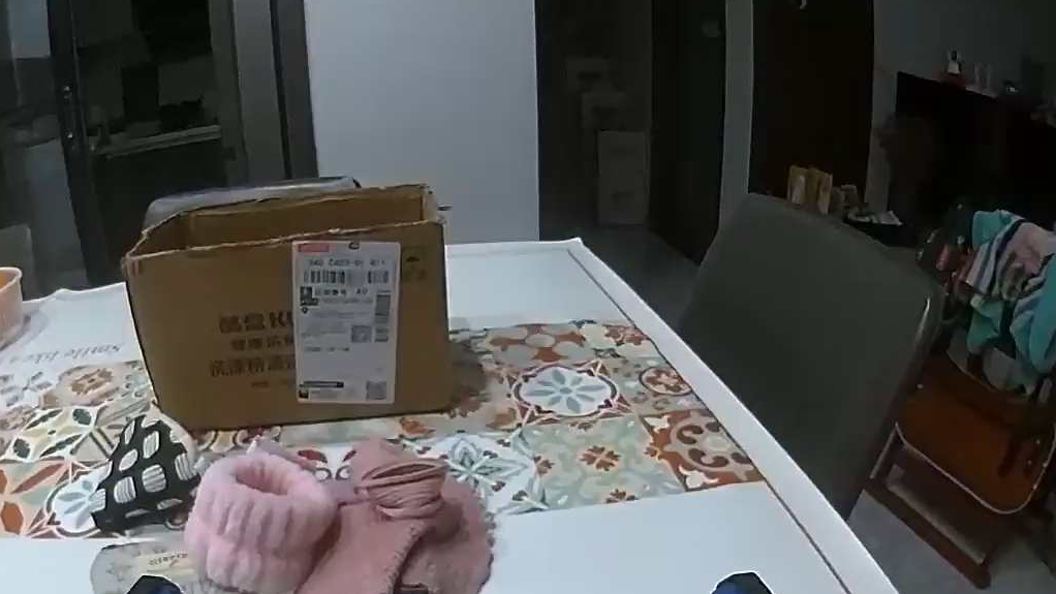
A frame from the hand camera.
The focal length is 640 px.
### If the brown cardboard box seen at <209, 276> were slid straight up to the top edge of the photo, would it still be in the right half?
no

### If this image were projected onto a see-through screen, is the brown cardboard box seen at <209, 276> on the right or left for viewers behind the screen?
right

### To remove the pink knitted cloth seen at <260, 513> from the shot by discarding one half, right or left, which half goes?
left

